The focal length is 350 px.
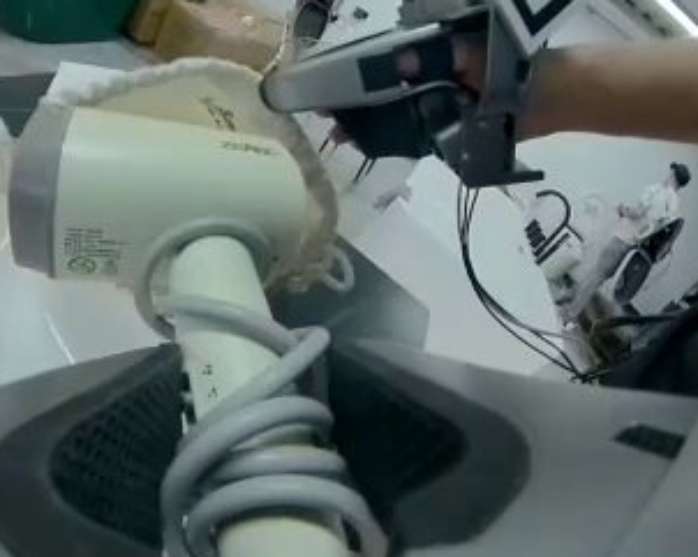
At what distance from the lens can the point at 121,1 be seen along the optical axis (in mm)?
1460

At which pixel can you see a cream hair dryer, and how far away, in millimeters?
[162,197], 99 millimeters

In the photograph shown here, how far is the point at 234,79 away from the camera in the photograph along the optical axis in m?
0.169

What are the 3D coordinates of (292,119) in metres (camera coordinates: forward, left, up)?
(0.195, 0.031, 0.096)

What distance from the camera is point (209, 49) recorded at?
181.9cm

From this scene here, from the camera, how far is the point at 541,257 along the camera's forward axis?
5.567 feet

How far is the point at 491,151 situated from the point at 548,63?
6.8cm

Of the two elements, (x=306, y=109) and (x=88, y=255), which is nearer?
(x=88, y=255)

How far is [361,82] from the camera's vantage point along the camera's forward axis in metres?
0.168

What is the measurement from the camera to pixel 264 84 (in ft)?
0.568

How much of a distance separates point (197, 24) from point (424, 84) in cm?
242.7

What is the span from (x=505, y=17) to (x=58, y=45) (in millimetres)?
2472

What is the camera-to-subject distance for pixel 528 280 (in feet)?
4.845

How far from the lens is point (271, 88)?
173 millimetres

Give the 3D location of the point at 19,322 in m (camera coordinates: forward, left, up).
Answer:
(0.138, 0.169, -0.036)

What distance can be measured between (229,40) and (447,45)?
94.33 inches

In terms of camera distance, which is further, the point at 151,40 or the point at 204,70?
the point at 151,40

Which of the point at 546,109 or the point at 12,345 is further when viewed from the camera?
the point at 546,109
